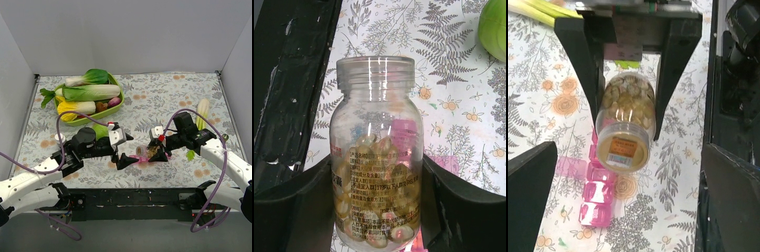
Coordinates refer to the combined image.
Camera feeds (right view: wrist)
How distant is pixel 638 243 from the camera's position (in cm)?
33.6

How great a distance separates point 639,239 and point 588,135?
169 mm

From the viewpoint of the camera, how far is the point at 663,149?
399 mm

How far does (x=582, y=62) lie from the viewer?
19.9 centimetres

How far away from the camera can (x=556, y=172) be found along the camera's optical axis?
0.38 meters

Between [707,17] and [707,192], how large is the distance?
376mm

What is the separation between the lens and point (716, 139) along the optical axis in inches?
16.08

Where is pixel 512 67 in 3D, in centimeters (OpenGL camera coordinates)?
(-22.9, 10.9, -47.7)

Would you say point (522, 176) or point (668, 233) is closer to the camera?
point (522, 176)

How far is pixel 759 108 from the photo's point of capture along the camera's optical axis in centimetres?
42.7

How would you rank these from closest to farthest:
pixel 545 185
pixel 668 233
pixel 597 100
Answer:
pixel 545 185 → pixel 597 100 → pixel 668 233

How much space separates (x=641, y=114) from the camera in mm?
208

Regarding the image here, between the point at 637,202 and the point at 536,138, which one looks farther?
the point at 536,138

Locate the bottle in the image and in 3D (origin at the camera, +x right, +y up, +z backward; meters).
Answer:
(624, 122), at (-0.007, 0.003, -0.197)

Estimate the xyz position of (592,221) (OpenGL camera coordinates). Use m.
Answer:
(-0.053, -0.121, -0.330)

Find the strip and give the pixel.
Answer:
(597, 187)

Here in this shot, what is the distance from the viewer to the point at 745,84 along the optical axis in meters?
0.45

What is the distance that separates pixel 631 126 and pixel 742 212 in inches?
4.26

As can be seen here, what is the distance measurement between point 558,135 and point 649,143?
251 mm
